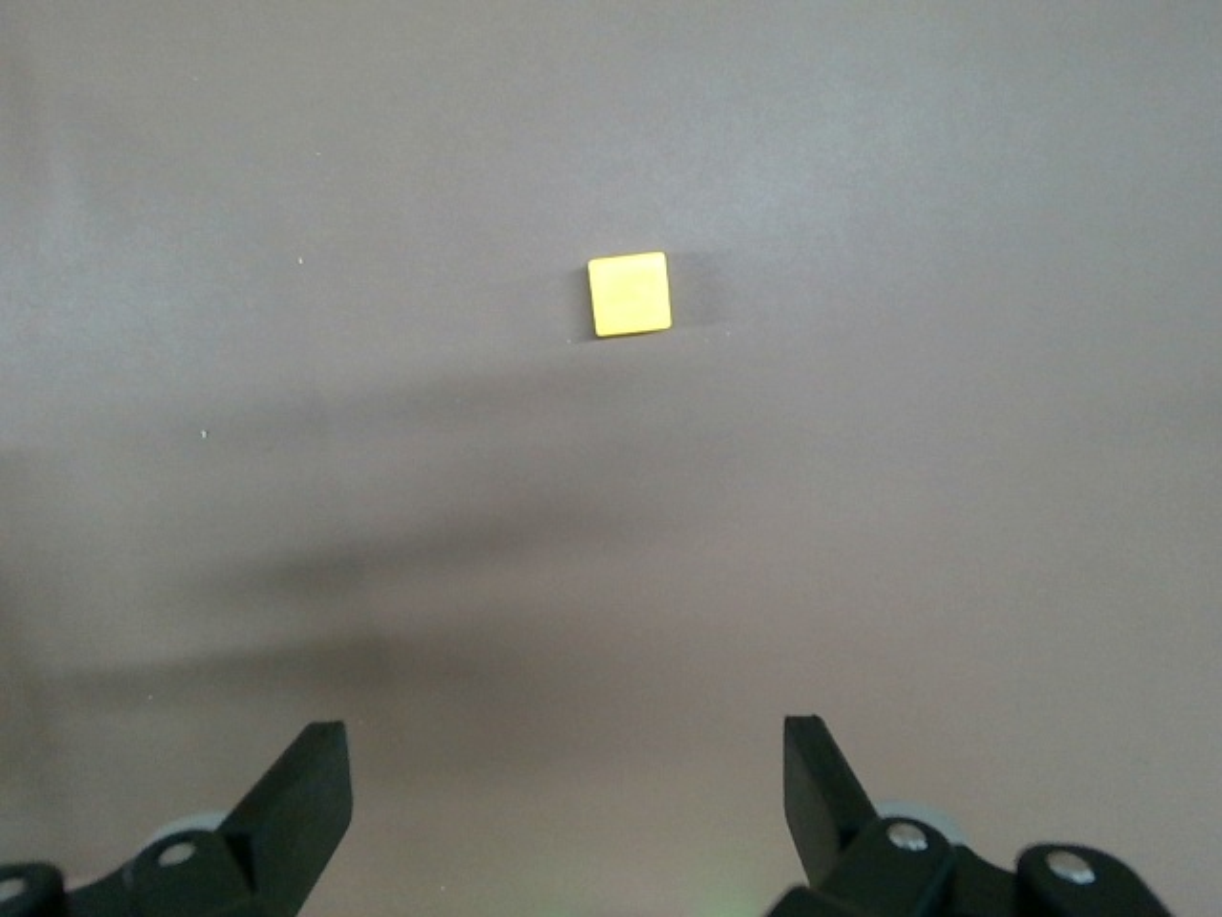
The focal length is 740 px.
How wide must the gripper open to fit around the yellow block? [centimetres]
4.9 centimeters, roughly.
At what distance from the camera does the yellow block appear? [centimetres]
About 48.7 centimeters.
